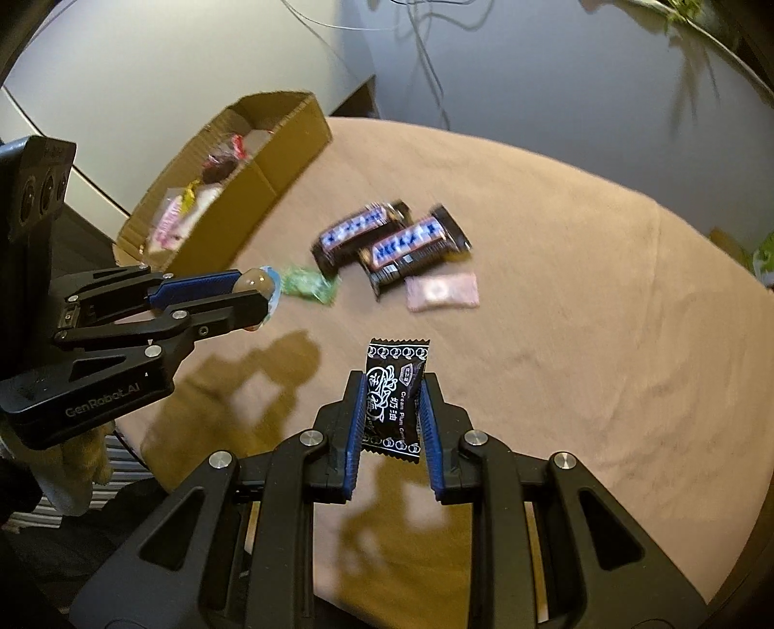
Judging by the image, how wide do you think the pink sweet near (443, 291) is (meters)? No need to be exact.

I'd estimate 0.02 m.

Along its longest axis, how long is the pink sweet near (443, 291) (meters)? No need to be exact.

Looks like 0.05 m.

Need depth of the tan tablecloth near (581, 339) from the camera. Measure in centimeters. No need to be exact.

The tan tablecloth near (581, 339) sits about 17 cm away.

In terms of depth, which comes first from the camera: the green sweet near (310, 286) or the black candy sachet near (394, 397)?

The closer one is the black candy sachet.

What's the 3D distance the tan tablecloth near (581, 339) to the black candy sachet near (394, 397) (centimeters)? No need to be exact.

Somewhere around 14 cm.

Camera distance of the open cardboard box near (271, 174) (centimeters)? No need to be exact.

Estimated at 24 cm.

